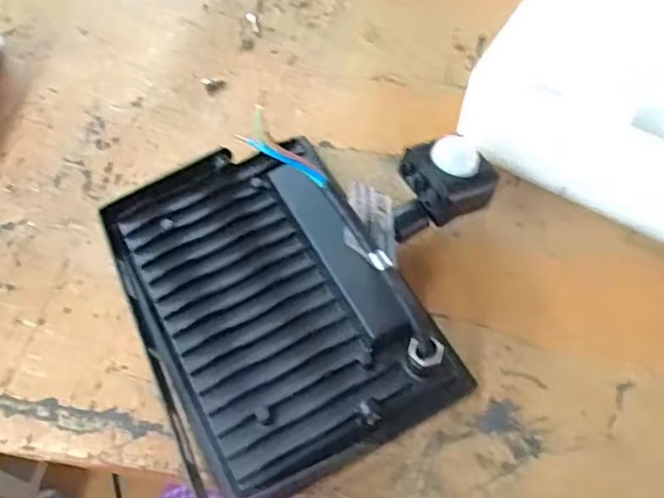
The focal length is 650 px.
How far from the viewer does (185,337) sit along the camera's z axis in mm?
322

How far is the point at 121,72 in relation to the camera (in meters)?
0.443

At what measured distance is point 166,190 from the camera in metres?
0.365

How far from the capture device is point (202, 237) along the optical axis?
352 mm

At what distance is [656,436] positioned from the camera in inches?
12.11

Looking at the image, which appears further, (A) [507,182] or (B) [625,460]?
(A) [507,182]

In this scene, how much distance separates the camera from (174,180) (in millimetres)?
366

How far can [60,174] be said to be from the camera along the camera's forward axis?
39.9 cm

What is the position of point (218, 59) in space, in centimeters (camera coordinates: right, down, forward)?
(-7.8, -13.0, 44.7)

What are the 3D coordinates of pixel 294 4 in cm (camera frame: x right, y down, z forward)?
(-2.7, -17.7, 47.5)

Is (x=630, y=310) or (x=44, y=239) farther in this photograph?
(x=44, y=239)

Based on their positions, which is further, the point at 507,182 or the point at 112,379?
the point at 507,182

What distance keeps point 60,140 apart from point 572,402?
0.337 meters

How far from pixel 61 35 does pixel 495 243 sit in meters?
0.336

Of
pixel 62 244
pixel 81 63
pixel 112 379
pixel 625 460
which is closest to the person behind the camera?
pixel 625 460

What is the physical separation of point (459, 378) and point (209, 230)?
15.3 centimetres

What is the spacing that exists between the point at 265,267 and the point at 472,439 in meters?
0.134

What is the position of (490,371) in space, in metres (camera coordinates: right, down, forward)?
(0.080, 0.062, 0.328)

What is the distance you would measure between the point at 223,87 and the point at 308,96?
0.188 feet

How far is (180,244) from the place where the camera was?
349mm

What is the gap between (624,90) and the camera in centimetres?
37.1

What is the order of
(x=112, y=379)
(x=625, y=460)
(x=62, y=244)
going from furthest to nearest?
(x=62, y=244)
(x=112, y=379)
(x=625, y=460)

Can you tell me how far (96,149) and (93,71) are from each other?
0.072 meters
